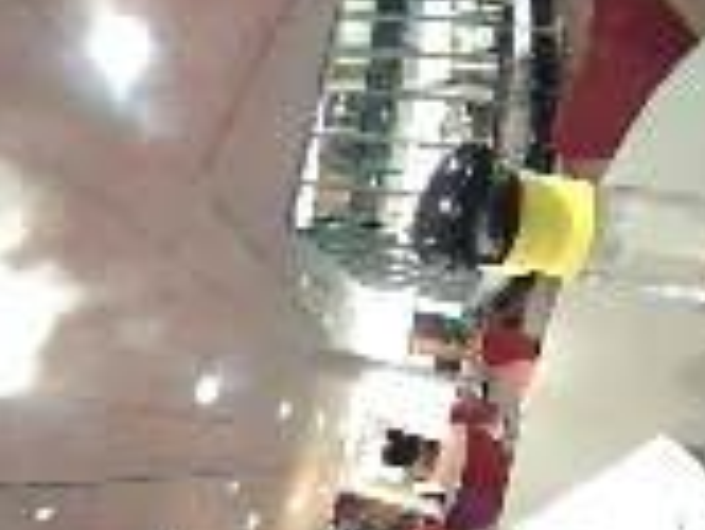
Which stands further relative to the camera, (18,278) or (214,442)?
(214,442)

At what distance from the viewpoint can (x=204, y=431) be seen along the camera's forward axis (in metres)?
3.320

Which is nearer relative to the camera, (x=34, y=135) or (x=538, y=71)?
(x=34, y=135)

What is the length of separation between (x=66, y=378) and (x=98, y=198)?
108.4 centimetres

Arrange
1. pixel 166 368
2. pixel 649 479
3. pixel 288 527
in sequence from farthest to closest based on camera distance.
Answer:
pixel 288 527 → pixel 166 368 → pixel 649 479

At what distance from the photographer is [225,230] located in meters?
3.355

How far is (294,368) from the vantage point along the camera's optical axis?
4.880 meters

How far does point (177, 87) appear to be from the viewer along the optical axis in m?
2.623

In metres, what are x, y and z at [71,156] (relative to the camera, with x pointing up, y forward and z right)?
(0.658, 1.929, -1.502)

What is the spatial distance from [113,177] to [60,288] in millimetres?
738

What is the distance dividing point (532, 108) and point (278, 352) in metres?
3.904

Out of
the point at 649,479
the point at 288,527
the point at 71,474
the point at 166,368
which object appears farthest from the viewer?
the point at 288,527

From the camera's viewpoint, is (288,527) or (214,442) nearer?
(214,442)

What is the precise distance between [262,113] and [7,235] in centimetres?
248.4

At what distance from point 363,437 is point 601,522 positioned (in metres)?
6.552

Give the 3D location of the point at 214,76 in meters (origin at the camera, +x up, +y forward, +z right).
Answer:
(1.484, 2.958, -1.019)

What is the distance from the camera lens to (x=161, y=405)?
9.177 ft

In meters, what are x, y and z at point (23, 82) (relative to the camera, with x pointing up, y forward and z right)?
(0.991, 1.575, -1.566)

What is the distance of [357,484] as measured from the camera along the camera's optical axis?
5.993 metres

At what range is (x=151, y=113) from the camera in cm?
243.6

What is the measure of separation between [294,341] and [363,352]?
1.728m

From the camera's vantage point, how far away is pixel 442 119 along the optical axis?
5306 mm

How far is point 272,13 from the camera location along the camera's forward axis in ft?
11.468
